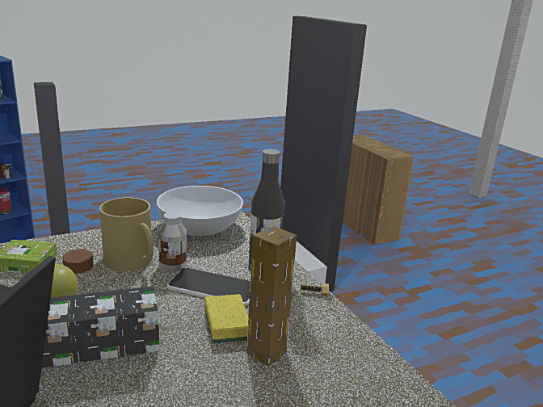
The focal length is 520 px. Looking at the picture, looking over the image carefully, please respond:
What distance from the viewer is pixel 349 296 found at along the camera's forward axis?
2657 millimetres

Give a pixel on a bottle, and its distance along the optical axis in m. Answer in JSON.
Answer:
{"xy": [172, 244], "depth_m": 0.929}

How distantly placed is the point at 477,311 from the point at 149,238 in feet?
7.071

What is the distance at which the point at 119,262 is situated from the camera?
93.6 cm

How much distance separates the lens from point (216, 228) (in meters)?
1.056

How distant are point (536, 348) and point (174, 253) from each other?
2.051 meters

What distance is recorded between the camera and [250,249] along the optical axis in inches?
37.91

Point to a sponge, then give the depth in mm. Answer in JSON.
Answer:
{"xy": [226, 318], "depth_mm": 790}

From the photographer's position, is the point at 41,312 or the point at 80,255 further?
the point at 80,255

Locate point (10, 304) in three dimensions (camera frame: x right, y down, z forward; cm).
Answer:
(-25.3, 9.7, 49.5)

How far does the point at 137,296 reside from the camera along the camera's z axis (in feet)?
2.461

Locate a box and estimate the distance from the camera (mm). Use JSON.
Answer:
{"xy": [271, 293], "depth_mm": 690}

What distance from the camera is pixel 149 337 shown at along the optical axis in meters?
0.733

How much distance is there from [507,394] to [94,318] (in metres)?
1.906

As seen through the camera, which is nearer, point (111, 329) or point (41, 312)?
point (41, 312)

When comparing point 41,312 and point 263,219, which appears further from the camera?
point 263,219

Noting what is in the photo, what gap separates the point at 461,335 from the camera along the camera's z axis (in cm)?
241.6

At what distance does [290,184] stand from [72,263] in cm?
196.7

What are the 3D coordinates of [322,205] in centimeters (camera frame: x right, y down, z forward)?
(25.1, 1.0, 256.0)

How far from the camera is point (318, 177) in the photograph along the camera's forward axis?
2559 mm
